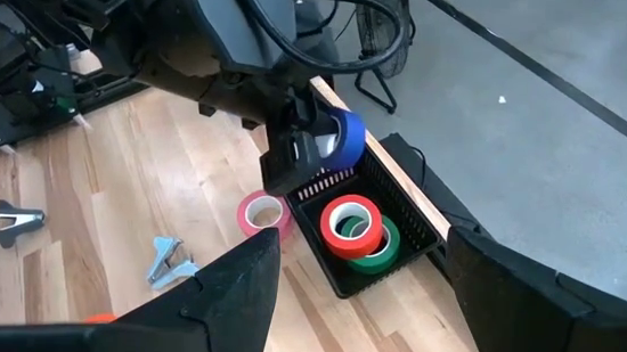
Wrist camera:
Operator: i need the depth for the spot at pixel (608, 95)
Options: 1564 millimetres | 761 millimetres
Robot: 1564 millimetres
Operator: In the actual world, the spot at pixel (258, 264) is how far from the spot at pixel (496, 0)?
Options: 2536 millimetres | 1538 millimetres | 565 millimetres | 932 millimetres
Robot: 2536 millimetres
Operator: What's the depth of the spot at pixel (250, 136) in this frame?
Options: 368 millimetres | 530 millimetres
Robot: 530 millimetres
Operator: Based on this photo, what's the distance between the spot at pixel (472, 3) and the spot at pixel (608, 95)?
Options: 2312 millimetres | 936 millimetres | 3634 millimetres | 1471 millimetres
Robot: 936 millimetres
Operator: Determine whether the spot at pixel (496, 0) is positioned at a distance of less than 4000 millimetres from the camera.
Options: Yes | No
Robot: Yes
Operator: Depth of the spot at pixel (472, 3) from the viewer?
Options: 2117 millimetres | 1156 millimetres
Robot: 2117 millimetres
